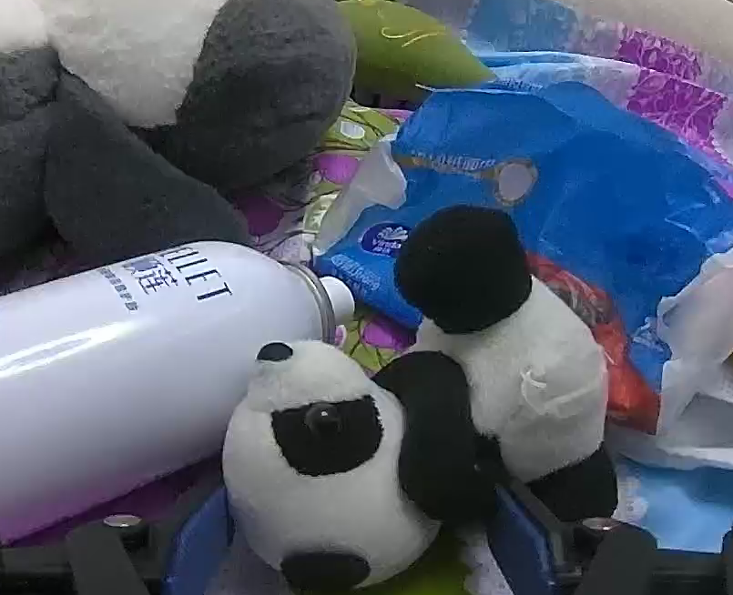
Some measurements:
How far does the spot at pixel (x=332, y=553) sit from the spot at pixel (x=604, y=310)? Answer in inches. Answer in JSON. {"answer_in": 4.5}
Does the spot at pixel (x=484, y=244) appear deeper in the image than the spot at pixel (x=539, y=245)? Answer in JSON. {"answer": false}
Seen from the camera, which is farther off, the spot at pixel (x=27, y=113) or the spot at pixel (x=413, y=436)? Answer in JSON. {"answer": "spot at pixel (x=27, y=113)"}
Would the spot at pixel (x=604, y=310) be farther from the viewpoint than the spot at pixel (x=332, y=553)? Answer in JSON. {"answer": true}
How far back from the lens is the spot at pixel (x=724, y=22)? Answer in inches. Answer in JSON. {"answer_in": 20.1}
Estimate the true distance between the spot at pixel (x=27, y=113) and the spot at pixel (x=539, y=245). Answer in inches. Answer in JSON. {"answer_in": 6.7}
